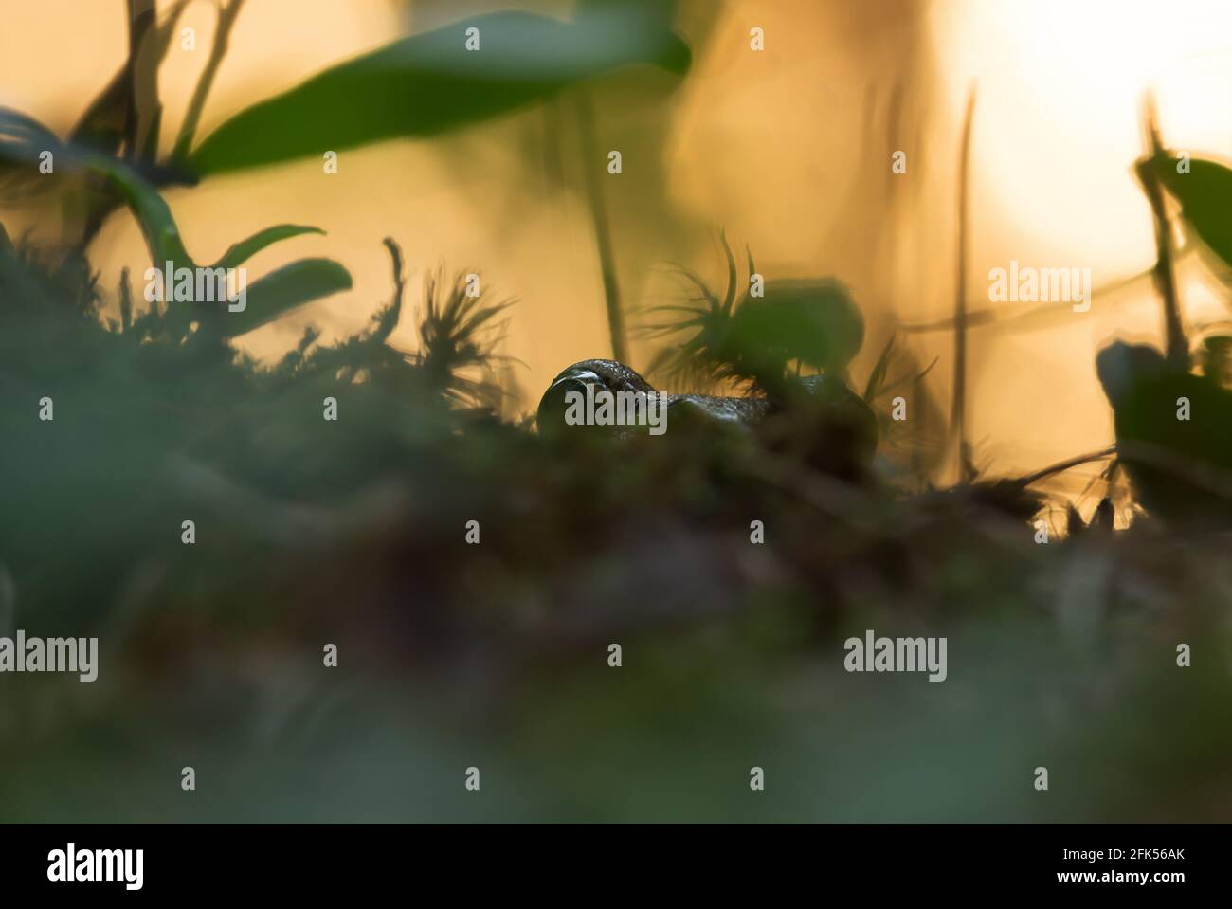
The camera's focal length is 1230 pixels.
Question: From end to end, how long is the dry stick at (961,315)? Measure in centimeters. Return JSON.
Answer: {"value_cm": 5.2}

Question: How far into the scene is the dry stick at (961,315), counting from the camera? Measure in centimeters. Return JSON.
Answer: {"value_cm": 16.4}

